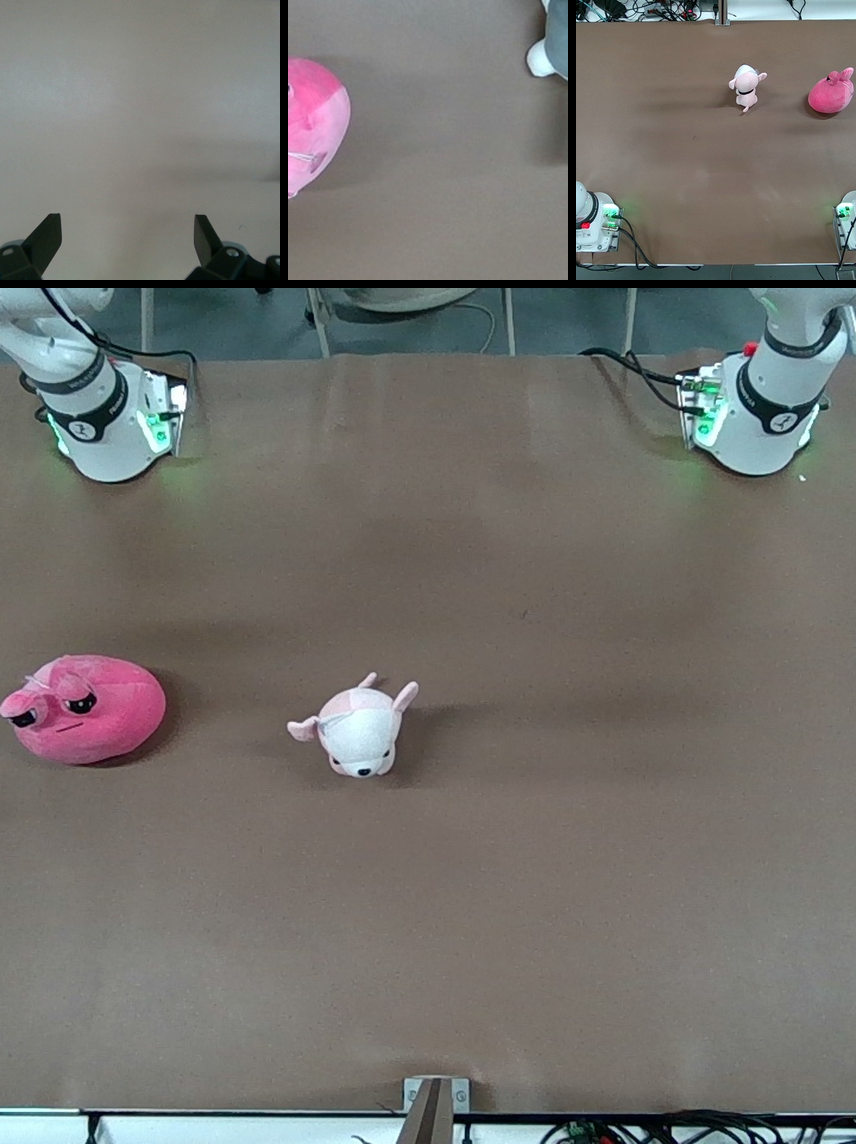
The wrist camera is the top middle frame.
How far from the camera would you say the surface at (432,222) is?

approximately 66 cm

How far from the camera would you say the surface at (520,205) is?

approximately 67 cm

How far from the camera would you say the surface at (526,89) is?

approximately 65 cm

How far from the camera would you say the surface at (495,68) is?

approximately 64 cm

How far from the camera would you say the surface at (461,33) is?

approximately 63 cm

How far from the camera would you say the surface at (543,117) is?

approximately 66 cm

